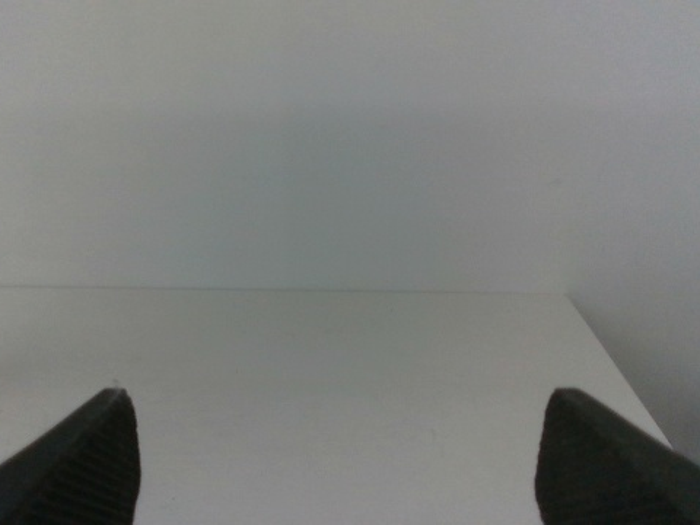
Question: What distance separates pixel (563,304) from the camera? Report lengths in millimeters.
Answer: That's 648 millimeters.

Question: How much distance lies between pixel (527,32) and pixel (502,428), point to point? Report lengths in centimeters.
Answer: I get 33.4 centimeters.

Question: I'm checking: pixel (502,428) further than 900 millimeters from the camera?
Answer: no

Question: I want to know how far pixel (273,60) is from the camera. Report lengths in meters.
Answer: Roughly 0.584 meters.

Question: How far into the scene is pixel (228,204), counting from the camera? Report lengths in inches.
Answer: 25.1 inches.

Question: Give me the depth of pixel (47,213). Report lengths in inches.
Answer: Roughly 25.3 inches.

